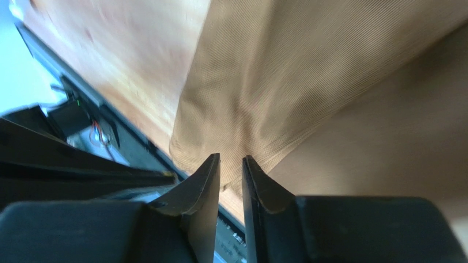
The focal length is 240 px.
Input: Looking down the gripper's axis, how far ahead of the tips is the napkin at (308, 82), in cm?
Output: 1.9 centimetres
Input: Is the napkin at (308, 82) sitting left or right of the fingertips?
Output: right
